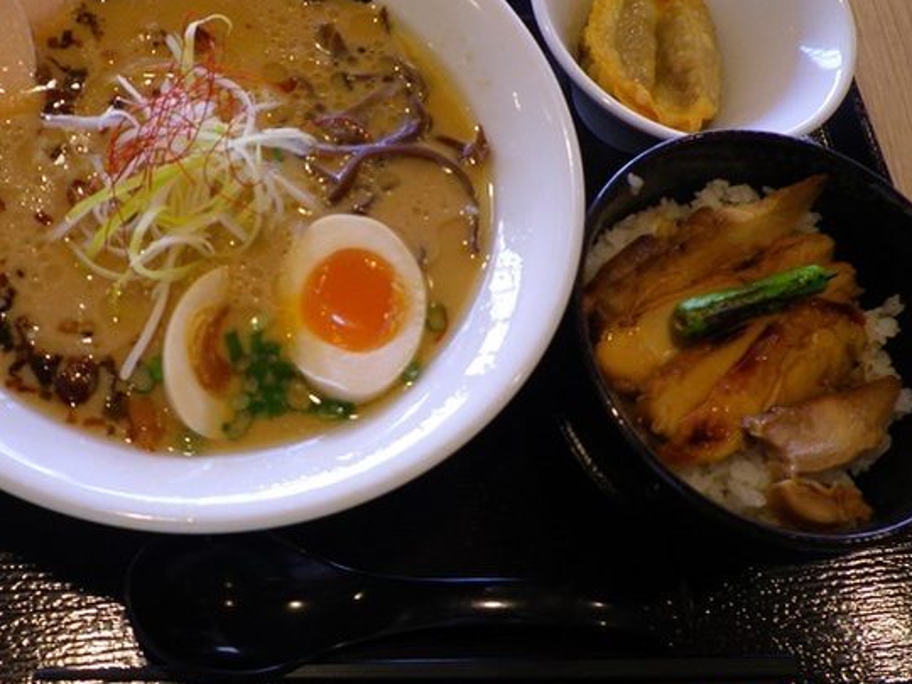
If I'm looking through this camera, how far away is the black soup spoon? 14.2 in
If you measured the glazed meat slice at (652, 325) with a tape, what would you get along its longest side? 2.9 in
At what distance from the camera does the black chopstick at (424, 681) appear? 14.1 in
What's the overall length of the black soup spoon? 5.8 in
